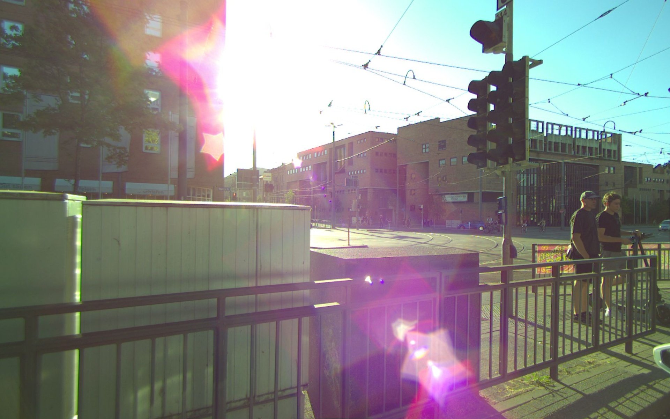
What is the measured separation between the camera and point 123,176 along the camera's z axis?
24326 millimetres

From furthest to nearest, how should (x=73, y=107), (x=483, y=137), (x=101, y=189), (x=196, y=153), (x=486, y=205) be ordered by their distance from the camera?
(x=486, y=205) > (x=196, y=153) > (x=101, y=189) > (x=73, y=107) > (x=483, y=137)

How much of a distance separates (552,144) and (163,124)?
81.8m

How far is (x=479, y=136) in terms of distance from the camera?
17.0 ft

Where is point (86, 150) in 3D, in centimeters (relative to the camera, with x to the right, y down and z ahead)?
(-1704, -399, 2327)

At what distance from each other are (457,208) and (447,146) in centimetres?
1192

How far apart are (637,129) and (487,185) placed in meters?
48.6

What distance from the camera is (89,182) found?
23.1 m

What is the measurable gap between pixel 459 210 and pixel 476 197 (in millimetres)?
4009

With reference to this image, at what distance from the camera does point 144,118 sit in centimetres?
1263

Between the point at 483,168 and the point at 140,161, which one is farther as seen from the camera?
the point at 140,161

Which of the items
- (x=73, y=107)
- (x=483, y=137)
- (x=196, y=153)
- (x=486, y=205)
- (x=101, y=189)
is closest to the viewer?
(x=483, y=137)

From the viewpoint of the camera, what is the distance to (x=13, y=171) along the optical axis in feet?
70.5

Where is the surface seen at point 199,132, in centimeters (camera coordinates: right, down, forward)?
(-1076, -599, 2680)

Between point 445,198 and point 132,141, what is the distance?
6097 cm

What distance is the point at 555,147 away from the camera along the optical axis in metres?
69.6

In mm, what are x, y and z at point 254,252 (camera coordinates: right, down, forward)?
(-3256, 1520, 13544)

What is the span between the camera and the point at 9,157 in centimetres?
2141

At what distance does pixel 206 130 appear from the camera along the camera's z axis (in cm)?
2708

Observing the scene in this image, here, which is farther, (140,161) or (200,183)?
(200,183)

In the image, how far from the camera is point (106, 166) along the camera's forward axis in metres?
19.8

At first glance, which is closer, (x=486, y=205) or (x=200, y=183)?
(x=200, y=183)

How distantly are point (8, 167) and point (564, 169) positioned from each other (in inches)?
3063
